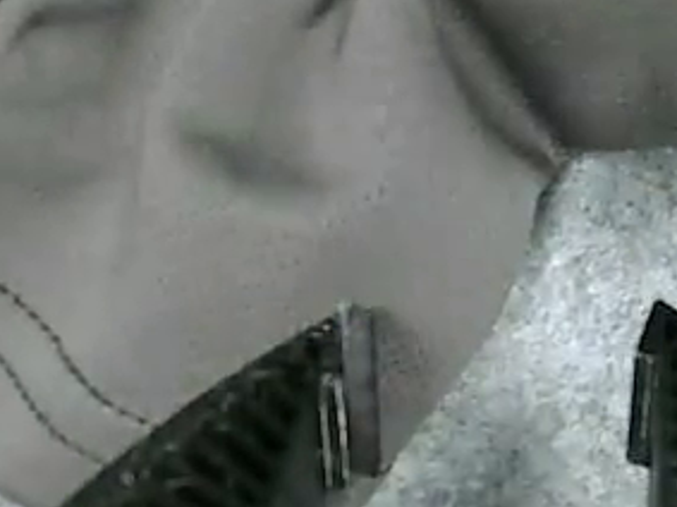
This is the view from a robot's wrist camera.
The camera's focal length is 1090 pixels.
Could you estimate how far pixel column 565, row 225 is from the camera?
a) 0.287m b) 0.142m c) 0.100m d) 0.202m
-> b
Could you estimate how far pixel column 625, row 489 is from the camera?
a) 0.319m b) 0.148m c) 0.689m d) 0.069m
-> b
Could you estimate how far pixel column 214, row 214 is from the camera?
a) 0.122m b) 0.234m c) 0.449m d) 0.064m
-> a
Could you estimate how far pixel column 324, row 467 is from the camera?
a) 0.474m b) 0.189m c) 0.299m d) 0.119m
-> d
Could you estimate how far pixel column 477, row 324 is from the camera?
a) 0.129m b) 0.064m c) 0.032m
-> a
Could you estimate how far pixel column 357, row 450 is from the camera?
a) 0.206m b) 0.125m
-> b
